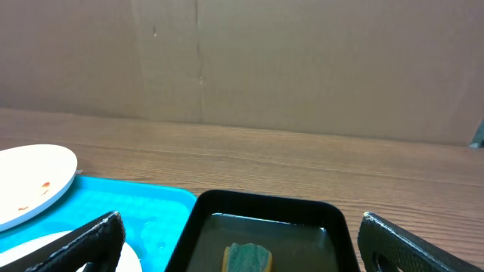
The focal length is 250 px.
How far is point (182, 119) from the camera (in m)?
0.662
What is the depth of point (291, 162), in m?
0.497
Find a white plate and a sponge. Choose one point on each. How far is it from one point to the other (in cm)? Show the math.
White plate: pixel (38, 165), depth ≈ 41.1 cm
Sponge: pixel (247, 258), depth ≈ 25.5 cm
Gap in the image plane ≈ 35.8 cm
Depth gap = 41.1 - 25.5 = 15.6 cm
Straight-line distance = √(gap in the image plane² + depth gap²) = √(35.8² + 15.6²) = 39.1 cm
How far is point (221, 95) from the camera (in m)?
0.618
